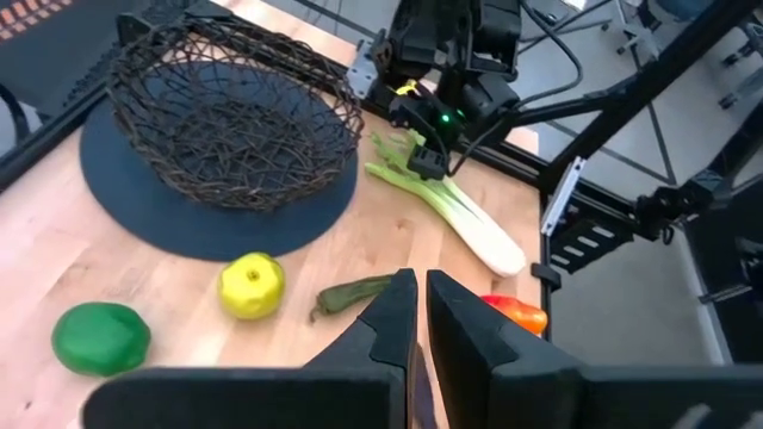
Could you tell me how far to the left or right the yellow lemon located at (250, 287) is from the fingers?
That's 15.5 centimeters to the left.
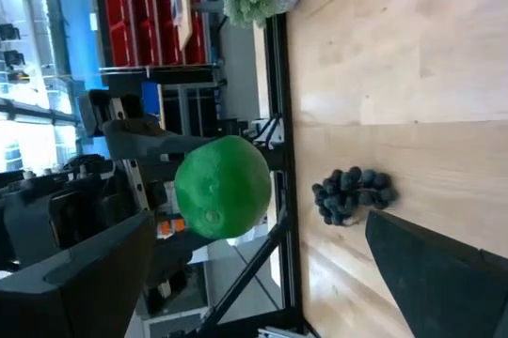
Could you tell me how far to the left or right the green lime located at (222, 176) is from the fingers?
That's 1.6 centimeters to the left.
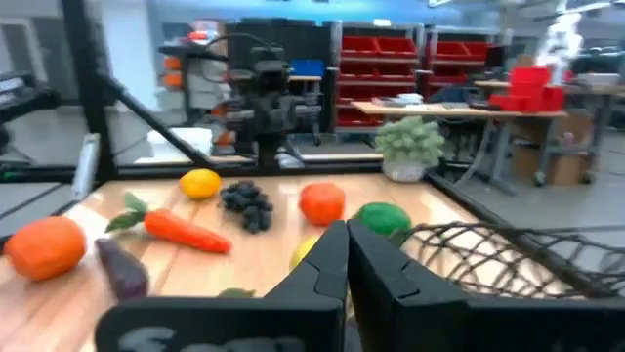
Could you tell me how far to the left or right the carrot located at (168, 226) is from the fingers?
That's 22.0 centimeters to the left.
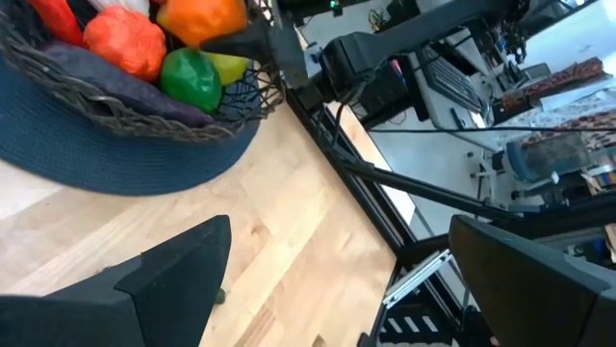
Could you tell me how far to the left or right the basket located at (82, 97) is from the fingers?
That's 18.4 centimeters to the left.
